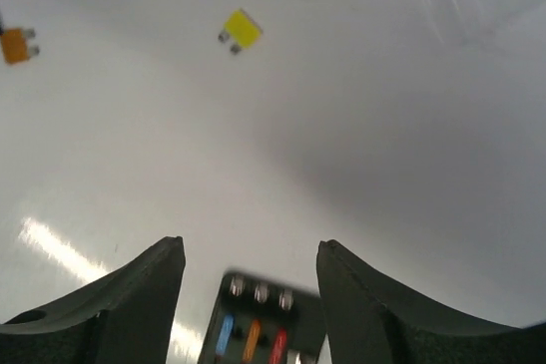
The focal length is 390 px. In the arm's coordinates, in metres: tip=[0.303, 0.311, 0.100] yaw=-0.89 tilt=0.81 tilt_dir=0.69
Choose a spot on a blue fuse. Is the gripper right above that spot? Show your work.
Blue fuse: pixel (229, 321)
Going straight down, the gripper lands at: (250, 220)
Error right in the picture ≈ -0.013 m
Error up in the picture ≈ -0.061 m
Picture right, in the arm's axes = (cos(yaw), sin(yaw)) = (cos(-0.89), sin(-0.89)) = (0.629, -0.777)
Picture up, in the arm's axes = (-sin(yaw), cos(yaw)) = (0.777, 0.629)
Move = error right · picture right + error up · picture up = -0.013 · (0.629, -0.777) + (-0.061) · (0.777, 0.629) = (-0.056, -0.028) m
Target = tip + move = (0.303, 0.311) + (-0.056, -0.028) = (0.247, 0.283) m
Length of the move = √((-0.056)² + (-0.028)²) = 0.063 m
Lined up (within 0.02 m)? 0.063 ≥ 0.02, so no
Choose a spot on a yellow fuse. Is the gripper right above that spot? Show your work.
Yellow fuse: pixel (242, 32)
Going straight down, the gripper lands at: (250, 220)
Error right in the picture ≈ -0.004 m
Error up in the picture ≈ 0.108 m
Picture right, in the arm's axes = (cos(yaw), sin(yaw)) = (cos(-0.89), sin(-0.89)) = (0.629, -0.777)
Picture up, in the arm's axes = (-sin(yaw), cos(yaw)) = (0.777, 0.629)
Move = error right · picture right + error up · picture up = -0.004 · (0.629, -0.777) + 0.108 · (0.777, 0.629) = (0.081, 0.071) m
Target = tip + move = (0.303, 0.311) + (0.081, 0.071) = (0.384, 0.382) m
Length of the move = √(0.081² + 0.071²) = 0.108 m
Lined up (within 0.02 m)? 0.108 ≥ 0.02, so no
